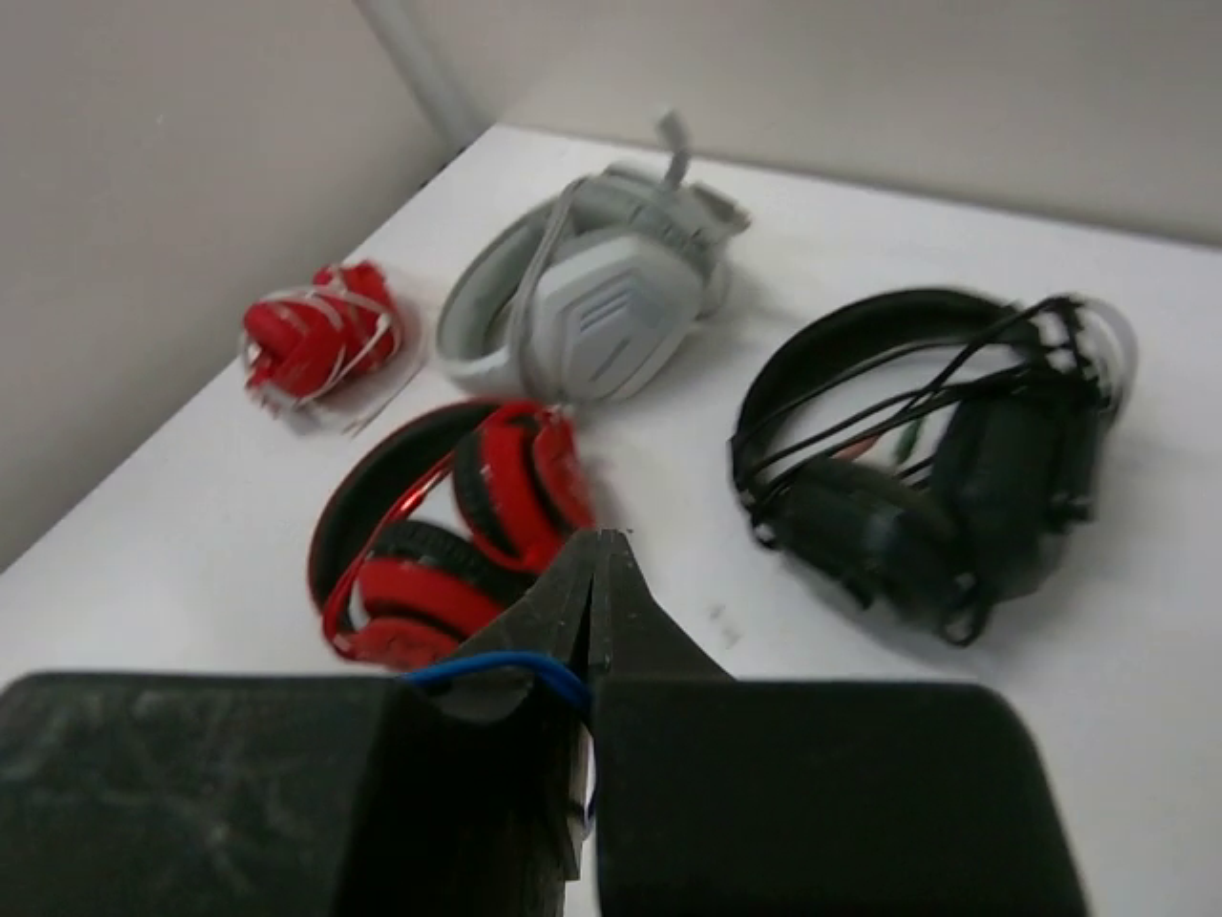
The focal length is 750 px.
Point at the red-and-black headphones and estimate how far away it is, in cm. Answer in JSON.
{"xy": [430, 587], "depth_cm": 34.2}
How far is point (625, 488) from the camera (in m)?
0.437
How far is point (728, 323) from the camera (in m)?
0.486
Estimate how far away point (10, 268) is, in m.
0.594
